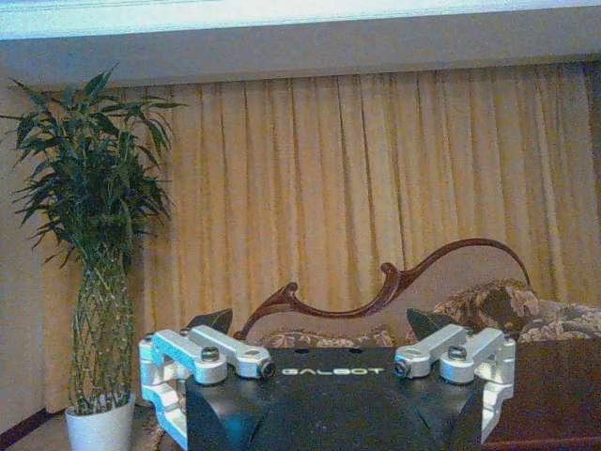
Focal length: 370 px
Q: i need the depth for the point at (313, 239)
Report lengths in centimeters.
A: ~266.2 cm
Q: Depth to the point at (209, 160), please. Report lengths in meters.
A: ~2.704 m
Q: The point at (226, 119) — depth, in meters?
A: ~2.723 m
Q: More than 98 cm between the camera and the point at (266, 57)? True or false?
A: true
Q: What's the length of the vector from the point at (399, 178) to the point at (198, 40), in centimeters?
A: ~159.3 cm
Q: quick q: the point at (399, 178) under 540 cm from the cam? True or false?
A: true
